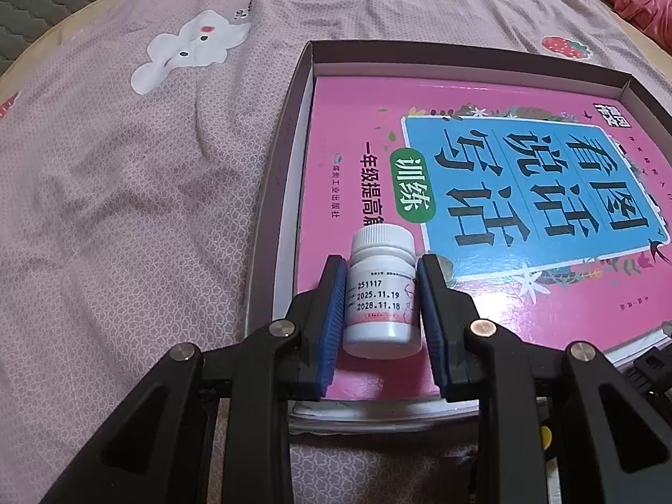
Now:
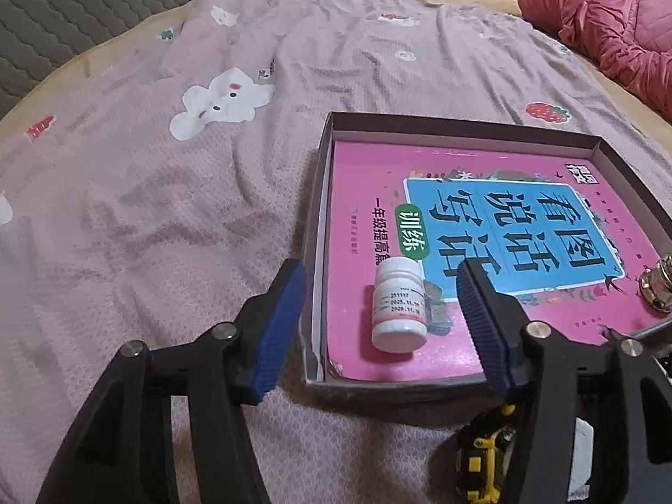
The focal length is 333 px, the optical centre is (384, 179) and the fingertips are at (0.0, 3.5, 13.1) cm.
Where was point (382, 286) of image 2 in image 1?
[354, 270]
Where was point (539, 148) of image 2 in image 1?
[563, 83]
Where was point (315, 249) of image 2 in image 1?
[279, 215]
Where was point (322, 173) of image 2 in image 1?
[295, 114]
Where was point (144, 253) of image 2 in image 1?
[94, 231]
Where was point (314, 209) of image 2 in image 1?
[277, 158]
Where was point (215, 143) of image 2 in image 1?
[177, 92]
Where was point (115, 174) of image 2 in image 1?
[70, 143]
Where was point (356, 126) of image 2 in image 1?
[342, 57]
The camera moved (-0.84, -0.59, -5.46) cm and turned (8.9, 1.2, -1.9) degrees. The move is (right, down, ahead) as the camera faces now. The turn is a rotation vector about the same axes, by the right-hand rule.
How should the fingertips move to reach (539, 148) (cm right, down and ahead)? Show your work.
In image 1: (563, 83)
Lens distortion: too large to triangulate
Depth ~ 32.3 cm
Right of the camera ~ 16.3 cm
Down from the camera ~ -3.2 cm
From the fingertips = (right, down, depth) - fingertips = (16.3, -3.2, 32.3) - (0.0, 3.5, 13.1) = (16.3, -6.7, 19.2) cm
Would the fingertips close on that exact spot? no
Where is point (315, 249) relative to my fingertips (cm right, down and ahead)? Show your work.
In image 1: (279, 215)
Lens distortion: small
Without the rotation = (279, 215) rotated by (-8.9, -1.2, 1.9) degrees = (266, 265)
Shift in x = 266 - 315 = -49 px
Pixels from centre = 266 - 384 = -118 px
Depth = (focal length * move right - pixels from centre * move ahead) / shift = (333 * (-0.84) - (-118) * (-5.46)) / (-49) = (-279.72 - 644.28) / (-49) = -924 / (-49) = 18.9 cm
Right of the camera ~ -4.1 cm
Down from the camera ~ 4.1 cm
From the fingertips = (right, down, depth) - fingertips = (-4.1, 4.1, 18.9) - (0.0, 3.5, 13.1) = (-4.1, 0.6, 5.8) cm
Would the fingertips close on that exact spot? no
